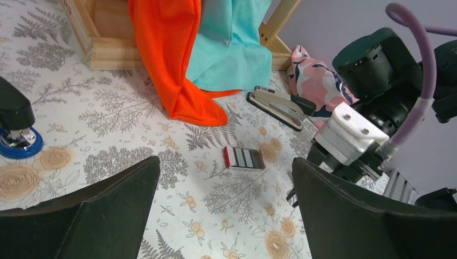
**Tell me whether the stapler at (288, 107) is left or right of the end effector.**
right

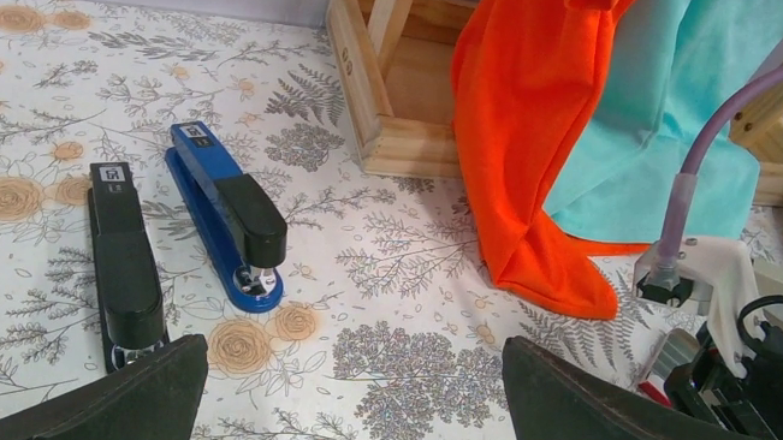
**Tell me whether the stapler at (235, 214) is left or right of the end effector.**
left

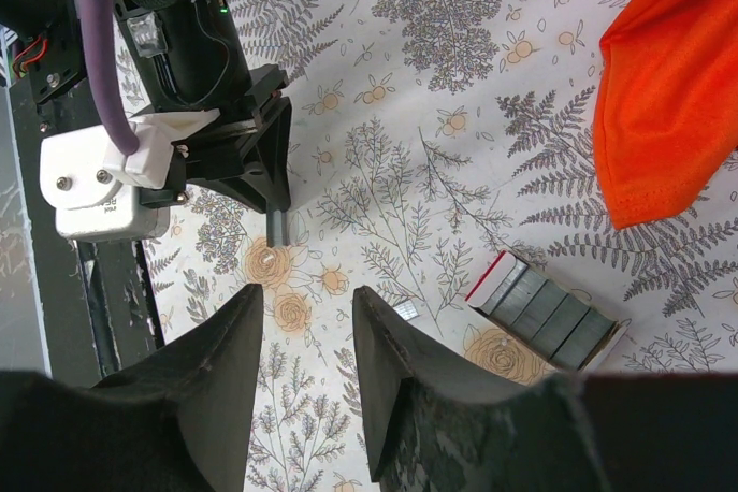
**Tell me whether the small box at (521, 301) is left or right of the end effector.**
right

